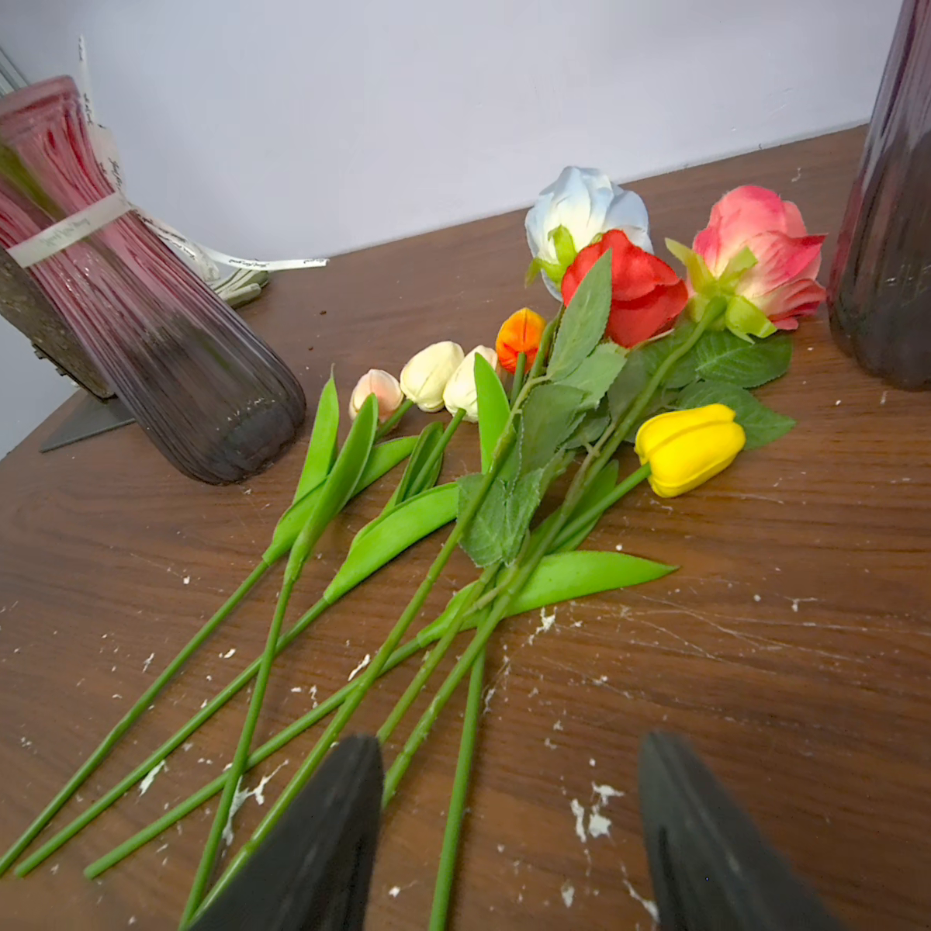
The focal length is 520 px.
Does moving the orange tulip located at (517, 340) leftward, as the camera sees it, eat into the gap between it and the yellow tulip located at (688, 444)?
No

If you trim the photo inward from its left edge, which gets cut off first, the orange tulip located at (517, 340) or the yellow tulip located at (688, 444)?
The orange tulip

